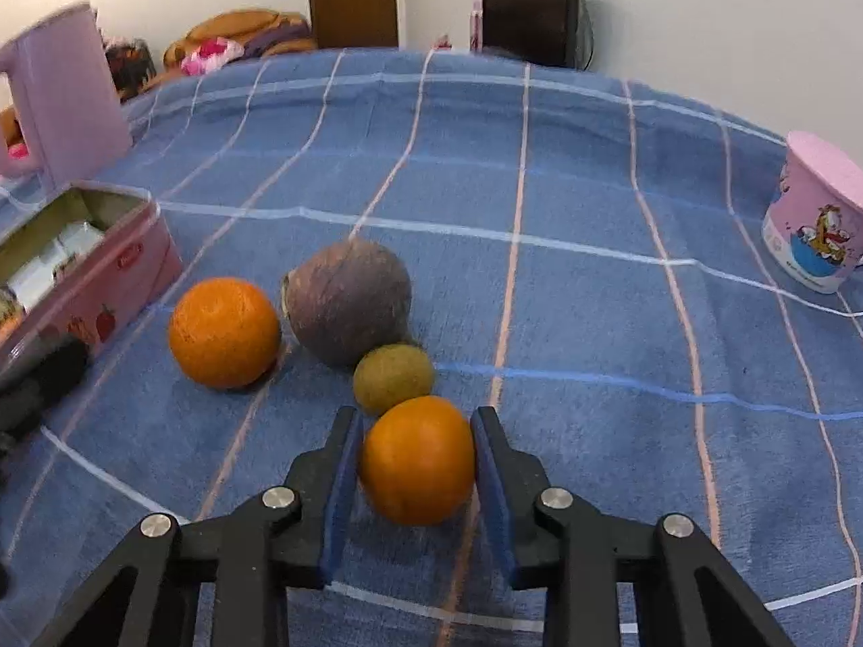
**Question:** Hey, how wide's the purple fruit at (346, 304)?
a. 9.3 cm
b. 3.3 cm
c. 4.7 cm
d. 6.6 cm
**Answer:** c

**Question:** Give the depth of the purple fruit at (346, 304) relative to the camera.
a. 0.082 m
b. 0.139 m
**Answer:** b

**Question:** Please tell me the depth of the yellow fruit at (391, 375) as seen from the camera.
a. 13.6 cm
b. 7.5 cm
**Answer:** a

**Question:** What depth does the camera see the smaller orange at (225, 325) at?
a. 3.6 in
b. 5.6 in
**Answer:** b

